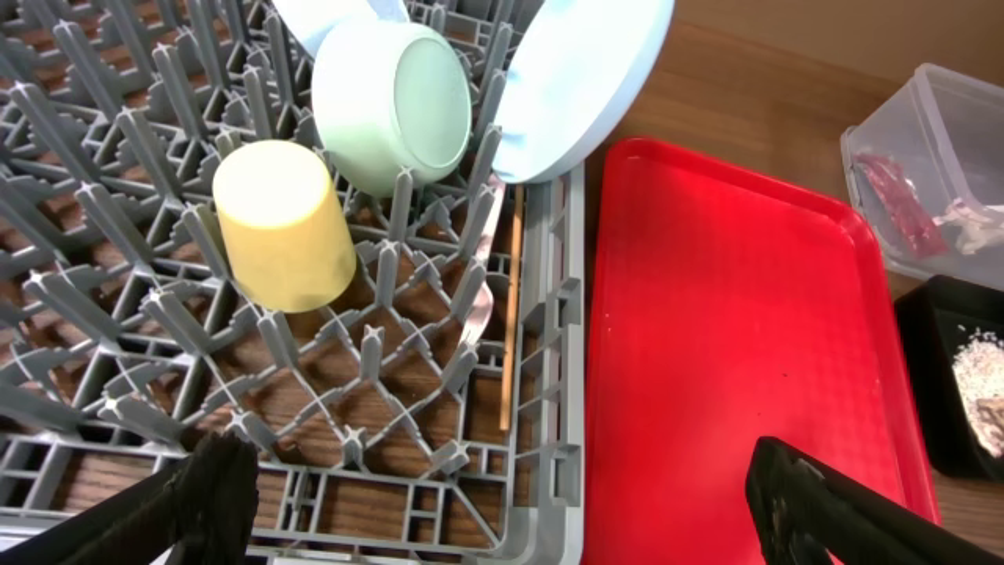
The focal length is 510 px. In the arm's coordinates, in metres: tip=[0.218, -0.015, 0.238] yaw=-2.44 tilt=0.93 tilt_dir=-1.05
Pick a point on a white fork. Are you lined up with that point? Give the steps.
White fork: pixel (477, 306)
Spot straight below the gripper: (406, 507)
Gap right in the picture ≈ 0.036 m
Gap up in the picture ≈ 0.128 m
Picture right, in the arm's axes = (cos(yaw), sin(yaw)) = (cos(-2.44), sin(-2.44)) = (-0.764, -0.645)
Picture up, in the arm's axes = (-sin(yaw), cos(yaw)) = (0.645, -0.764)
Move = gap right × picture right + gap up × picture up = 0.036 × (-0.764, -0.645) + 0.128 × (0.645, -0.764) = (0.055, -0.121) m
New position = tip + move = (0.218, -0.015) + (0.055, -0.121) = (0.273, -0.136) m
Length of the move = √(0.055² + (-0.121)²) = 0.133 m
Lined up (within 0.02 m)? 0.133 ≥ 0.02, so no
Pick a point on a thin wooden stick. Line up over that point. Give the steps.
Thin wooden stick: pixel (509, 339)
Spot straight below the gripper: (406, 507)
Gap right in the picture ≈ 0.061 m
Gap up in the picture ≈ 0.109 m
Picture right, in the arm's axes = (cos(yaw), sin(yaw)) = (cos(-2.44), sin(-2.44)) = (-0.764, -0.645)
Picture up, in the arm's axes = (-sin(yaw), cos(yaw)) = (0.645, -0.764)
Move = gap right × picture right + gap up × picture up = 0.061 × (-0.764, -0.645) + 0.109 × (0.645, -0.764) = (0.024, -0.123) m
New position = tip + move = (0.218, -0.015) + (0.024, -0.123) = (0.242, -0.138) m
Length of the move = √(0.024² + (-0.123)²) = 0.125 m
Lined up to begin with (within 0.02 m)? 0.125 ≥ 0.02, so no
